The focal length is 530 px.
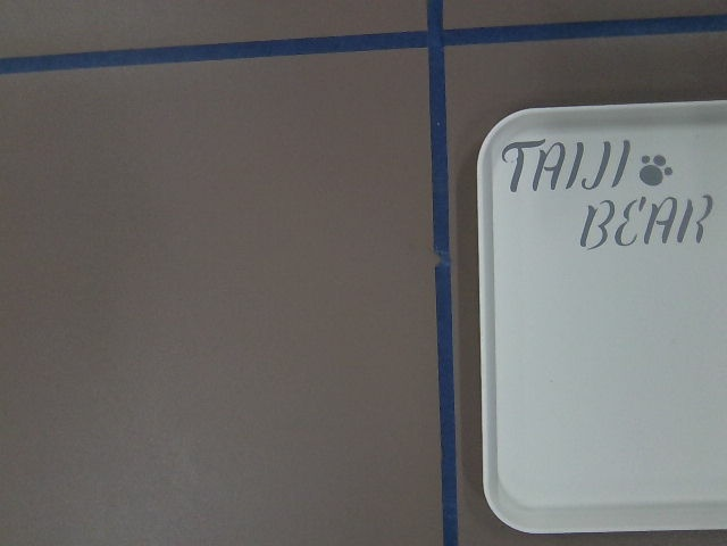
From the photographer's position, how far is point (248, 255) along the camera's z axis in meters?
0.369

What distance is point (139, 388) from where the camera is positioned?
0.375m

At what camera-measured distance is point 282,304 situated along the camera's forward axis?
368 mm

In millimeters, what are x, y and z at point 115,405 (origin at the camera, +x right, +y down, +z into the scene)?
(-177, 92, 376)

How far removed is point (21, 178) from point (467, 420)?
0.358 metres

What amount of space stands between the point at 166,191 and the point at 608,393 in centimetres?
33.3

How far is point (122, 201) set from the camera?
1.223ft

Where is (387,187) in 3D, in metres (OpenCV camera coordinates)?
(0.016, -0.061, 0.363)

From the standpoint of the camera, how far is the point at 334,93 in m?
0.363

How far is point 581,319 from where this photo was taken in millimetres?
354

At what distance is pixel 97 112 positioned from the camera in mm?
372

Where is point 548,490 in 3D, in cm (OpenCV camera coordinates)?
(12.5, 14.6, 35.8)

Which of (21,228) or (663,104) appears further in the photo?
(21,228)

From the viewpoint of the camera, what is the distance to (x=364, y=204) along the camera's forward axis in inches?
14.32

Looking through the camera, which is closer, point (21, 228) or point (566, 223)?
point (566, 223)

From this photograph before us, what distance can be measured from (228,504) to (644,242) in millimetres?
337

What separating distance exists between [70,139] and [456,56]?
0.903 feet

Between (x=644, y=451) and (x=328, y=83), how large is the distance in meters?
0.328

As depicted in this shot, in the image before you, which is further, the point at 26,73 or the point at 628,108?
the point at 26,73

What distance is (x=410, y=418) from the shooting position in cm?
36.5

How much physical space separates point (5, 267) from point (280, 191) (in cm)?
20.7
